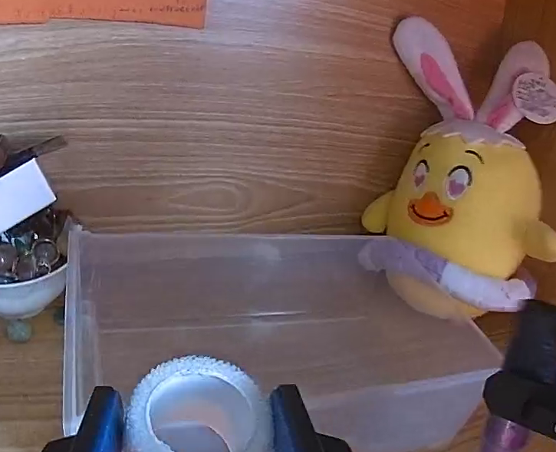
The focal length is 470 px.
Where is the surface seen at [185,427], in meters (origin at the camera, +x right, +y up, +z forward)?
(-0.025, -0.057, 0.124)

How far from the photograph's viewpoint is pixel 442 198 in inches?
15.13

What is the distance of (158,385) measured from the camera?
0.371 feet

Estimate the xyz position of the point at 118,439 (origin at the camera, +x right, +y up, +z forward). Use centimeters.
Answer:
(-3.7, -5.1, 9.9)

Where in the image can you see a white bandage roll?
[196, 447]

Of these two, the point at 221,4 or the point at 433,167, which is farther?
the point at 433,167

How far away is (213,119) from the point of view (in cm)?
39.0

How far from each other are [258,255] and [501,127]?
10.08 inches

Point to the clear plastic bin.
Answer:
(275, 338)

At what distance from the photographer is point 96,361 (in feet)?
0.935

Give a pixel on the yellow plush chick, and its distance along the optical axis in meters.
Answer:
(467, 230), 0.366 meters

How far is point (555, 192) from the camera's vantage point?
1.318 feet

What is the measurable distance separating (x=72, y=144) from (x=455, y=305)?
337 mm

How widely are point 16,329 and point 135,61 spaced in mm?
222

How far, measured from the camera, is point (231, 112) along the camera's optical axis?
393 mm

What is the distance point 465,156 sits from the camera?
1.242ft

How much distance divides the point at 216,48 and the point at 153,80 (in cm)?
5.7

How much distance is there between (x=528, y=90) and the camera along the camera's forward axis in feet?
1.281

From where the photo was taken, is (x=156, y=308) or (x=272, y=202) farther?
(x=272, y=202)

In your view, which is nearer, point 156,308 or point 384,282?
point 156,308
